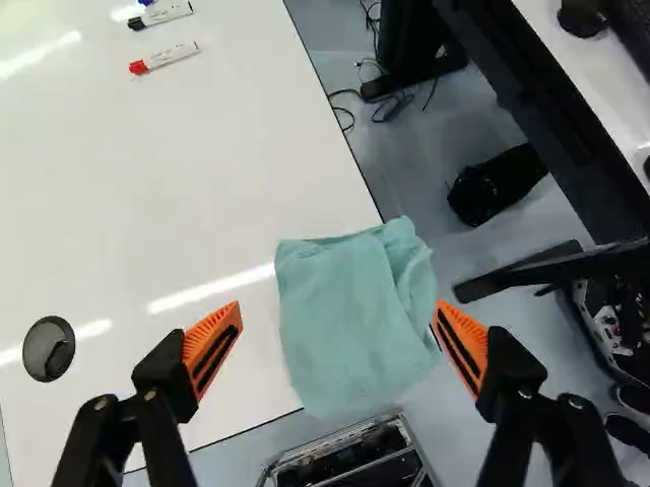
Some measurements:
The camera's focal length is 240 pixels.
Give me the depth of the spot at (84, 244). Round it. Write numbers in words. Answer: Thirty-five centimetres.
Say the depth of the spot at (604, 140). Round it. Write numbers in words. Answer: Thirty-seven centimetres.
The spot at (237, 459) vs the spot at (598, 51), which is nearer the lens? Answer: The spot at (598, 51).
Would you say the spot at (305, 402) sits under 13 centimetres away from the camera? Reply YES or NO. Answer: NO.
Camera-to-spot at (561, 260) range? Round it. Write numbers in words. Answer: Seventy-two centimetres.
